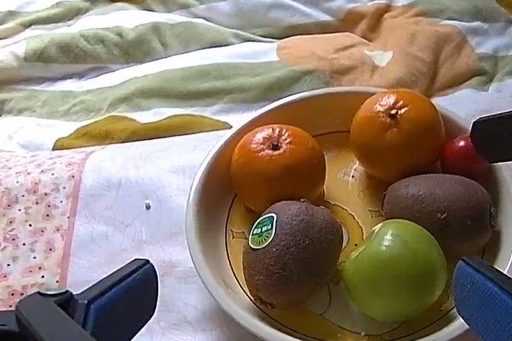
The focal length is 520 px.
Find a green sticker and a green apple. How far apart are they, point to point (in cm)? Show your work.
Green sticker: pixel (261, 234), depth ≈ 27.6 cm
Green apple: pixel (396, 275), depth ≈ 24.8 cm
Offset across the image ≈ 7.0 cm
Depth offset = 27.6 - 24.8 = 2.8 cm
Straight-line distance = √(offset across the image² + depth offset²) = √(7.0² + 2.8²) = 7.5 cm
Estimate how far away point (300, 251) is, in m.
0.266
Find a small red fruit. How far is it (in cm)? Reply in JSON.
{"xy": [458, 155], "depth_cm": 31.1}
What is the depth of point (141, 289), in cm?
13.2
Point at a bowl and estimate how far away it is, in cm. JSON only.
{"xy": [330, 328], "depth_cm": 27.4}
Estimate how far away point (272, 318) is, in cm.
27.5
